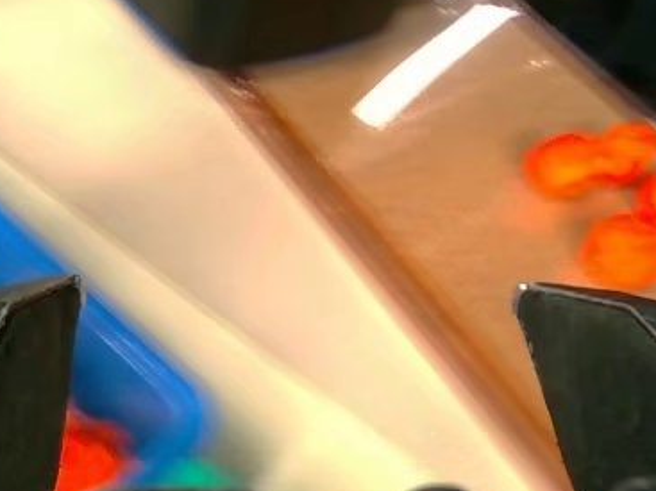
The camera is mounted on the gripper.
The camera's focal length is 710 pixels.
<question>the spot at (x=370, y=434) further from lens than the spot at (x=644, y=320)
True or false?</question>
<answer>true</answer>
<question>Tell me the distance between the camera and the spot at (x=294, y=143).</question>
<answer>412 mm</answer>
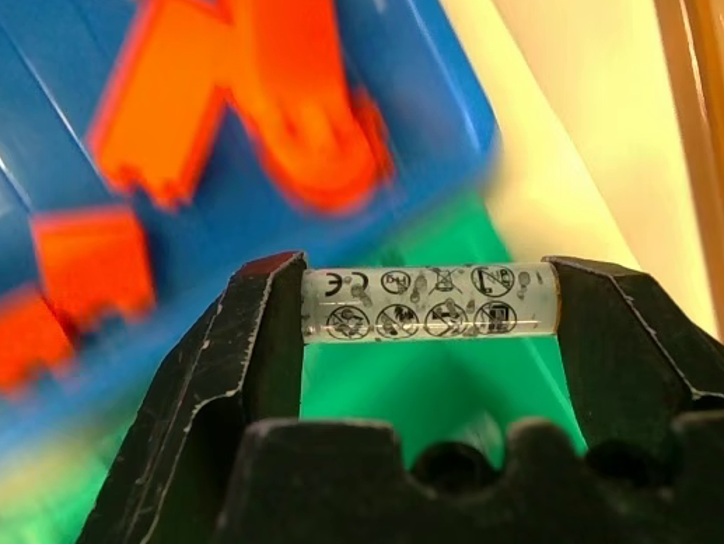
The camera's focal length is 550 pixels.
<question>the spot at (x=37, y=17) further from lens than the spot at (x=570, y=481)
True or false?</question>
<answer>true</answer>
<question>Tell me the distance between the camera and the spot at (x=342, y=337).</question>
<answer>99 mm</answer>
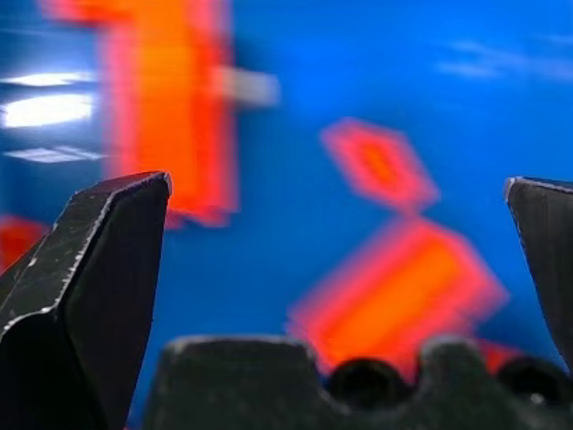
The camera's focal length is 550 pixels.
<question>the spot at (x=113, y=409) further from lens than the spot at (x=138, y=157)
True or false?</question>
<answer>false</answer>
<question>Tell me the distance between the camera and the spot at (x=207, y=97).</question>
<answer>176 mm</answer>
